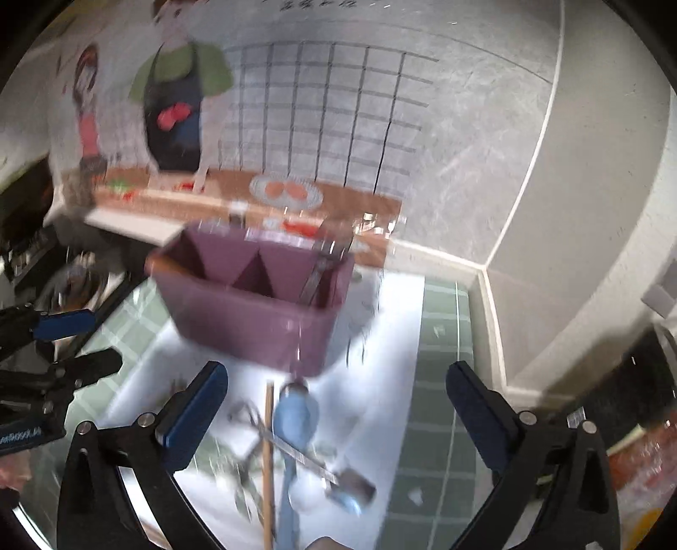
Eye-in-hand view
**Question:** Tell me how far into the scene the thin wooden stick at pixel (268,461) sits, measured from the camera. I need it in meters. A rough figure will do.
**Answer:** 0.19 meters

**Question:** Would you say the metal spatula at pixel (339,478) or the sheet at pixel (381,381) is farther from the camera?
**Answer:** the sheet

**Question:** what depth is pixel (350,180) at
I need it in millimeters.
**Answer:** 319 millimeters

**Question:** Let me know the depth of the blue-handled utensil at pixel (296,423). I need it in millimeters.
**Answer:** 209 millimeters

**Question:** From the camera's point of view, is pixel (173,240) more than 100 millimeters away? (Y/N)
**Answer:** Y

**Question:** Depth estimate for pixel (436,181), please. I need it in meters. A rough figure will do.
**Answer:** 0.29 meters

